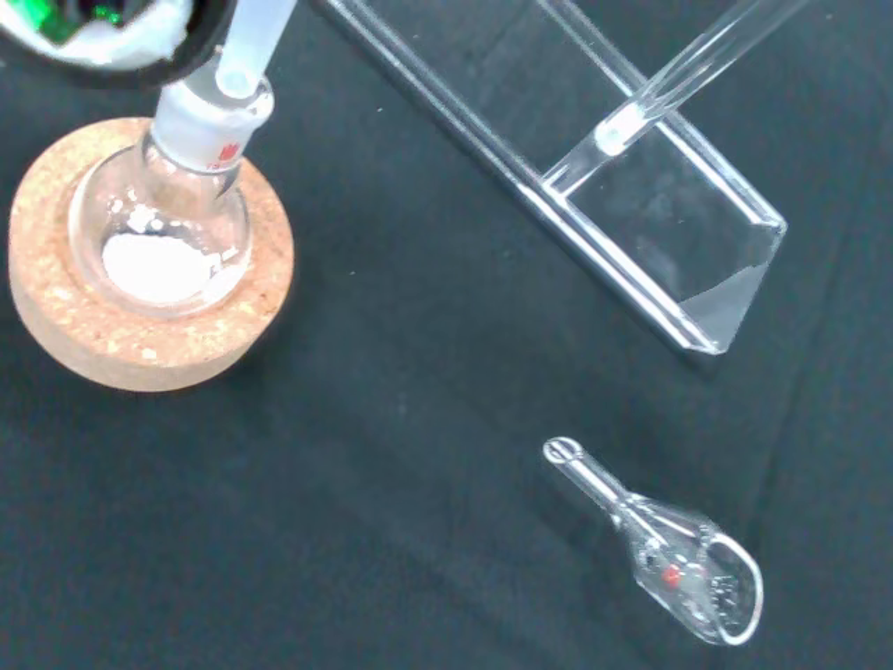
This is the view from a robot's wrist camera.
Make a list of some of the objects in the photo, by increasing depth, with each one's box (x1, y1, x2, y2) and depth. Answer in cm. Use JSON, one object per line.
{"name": "cork ring stand", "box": [8, 119, 294, 392], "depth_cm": 23.3}
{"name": "white powder", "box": [102, 233, 219, 304], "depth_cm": 23.9}
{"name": "glass weighing funnel", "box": [544, 437, 763, 646], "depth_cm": 31.3}
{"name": "clear glass tube", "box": [544, 0, 811, 197], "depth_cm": 32.3}
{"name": "clear acrylic stand", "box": [317, 0, 808, 355], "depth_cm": 39.0}

